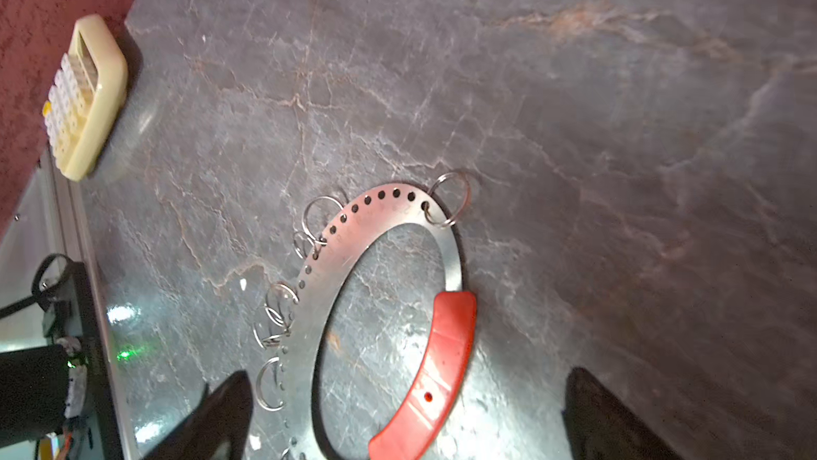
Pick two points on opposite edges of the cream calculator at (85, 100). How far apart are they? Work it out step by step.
True size ≈ 13.2 cm
Edge pixels: (59, 169), (111, 33)
Size in pixels = √((111 - 59)² + (169 - 33)²) = 146 px
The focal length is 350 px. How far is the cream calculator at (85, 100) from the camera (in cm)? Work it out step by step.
Depth = focal length · true size / size in pixels = 350 · 13.2 / 146 = 31.6 cm
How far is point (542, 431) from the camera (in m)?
0.122
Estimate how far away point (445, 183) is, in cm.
15.4
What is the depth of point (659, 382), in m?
0.108
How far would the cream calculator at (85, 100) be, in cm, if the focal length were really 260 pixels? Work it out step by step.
Depth = focal length · true size / size in pixels = 260 · 13.2 / 146 = 23.5 cm
